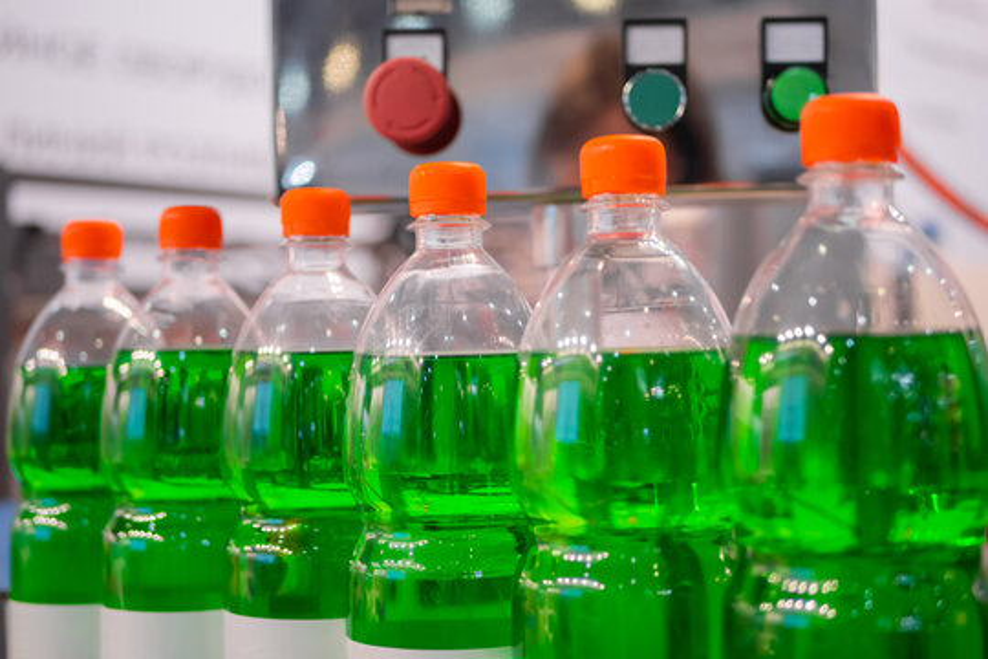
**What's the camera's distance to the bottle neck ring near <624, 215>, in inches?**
Close to 25.5 inches.

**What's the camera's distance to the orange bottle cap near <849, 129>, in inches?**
Close to 21.5 inches.

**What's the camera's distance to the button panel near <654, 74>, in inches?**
Close to 32.8 inches.

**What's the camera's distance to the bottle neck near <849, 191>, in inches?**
Close to 23.1 inches.

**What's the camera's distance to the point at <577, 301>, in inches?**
Close to 25.2 inches.

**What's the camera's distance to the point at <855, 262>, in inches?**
Close to 22.7 inches.

